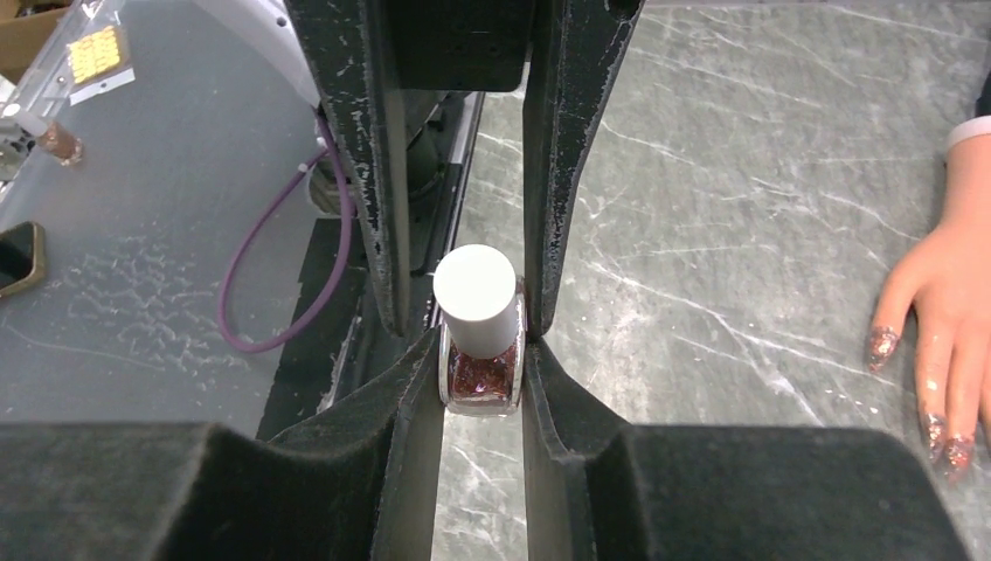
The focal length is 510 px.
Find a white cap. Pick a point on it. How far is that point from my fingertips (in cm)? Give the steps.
Where the fingertips would meet: pixel (485, 342), depth ~ 14.9 cm
White cap: pixel (472, 275), depth ~ 9.6 cm
Ahead = object depth - fingertip depth = 9.6 - 14.9 = -5.3 cm
Right of the fingertips ~ 0.0 cm
Down from the fingertips ~ -1.9 cm
Straight-line distance = sqrt(ahead**2 + right**2 + down**2) = sqrt((-5.3)**2 + 0.0**2 + (-1.9)**2) = 5.6 cm
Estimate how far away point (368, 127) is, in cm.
10.8
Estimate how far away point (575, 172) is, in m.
0.11
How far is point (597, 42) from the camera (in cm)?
10.4
